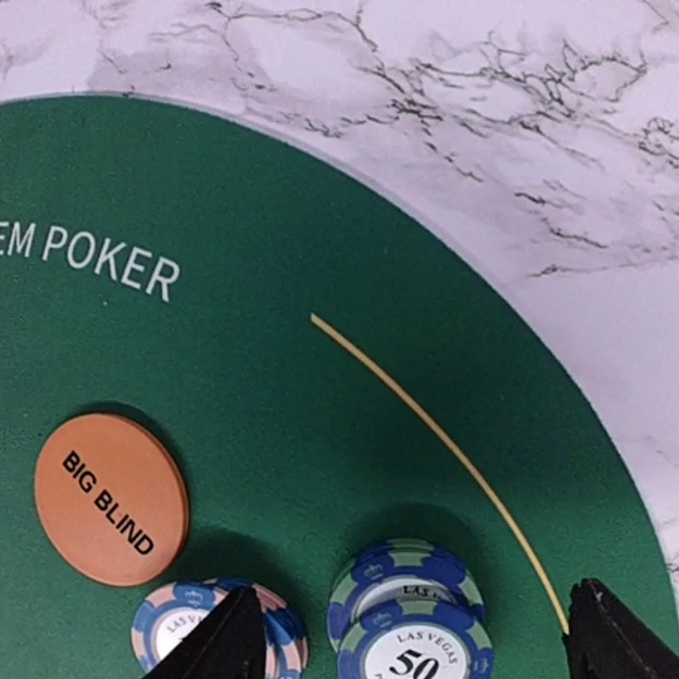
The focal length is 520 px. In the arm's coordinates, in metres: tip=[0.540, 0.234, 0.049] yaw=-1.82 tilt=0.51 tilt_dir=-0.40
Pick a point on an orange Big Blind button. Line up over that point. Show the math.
Orange Big Blind button: pixel (108, 485)
Where the gripper would land: (410, 575)
Gap right in the picture ~ -0.081 m
Gap up in the picture ~ 0.020 m
Picture right, in the arm's axes = (cos(yaw), sin(yaw)) = (cos(-1.82), sin(-1.82)) = (-0.247, -0.969)
Picture up, in the arm's axes = (-sin(yaw), cos(yaw)) = (0.969, -0.247)
Move = gap right * picture right + gap up * picture up = -0.081 * (-0.247, -0.969) + 0.020 * (0.969, -0.247) = (0.039, 0.074) m
New position = tip + move = (0.540, 0.234) + (0.039, 0.074) = (0.579, 0.308) m
Distance to move = sqrt(0.039**2 + 0.074**2) = 0.084 m
Already lined up (within 0.02 m)? 0.084 >= 0.02, so no
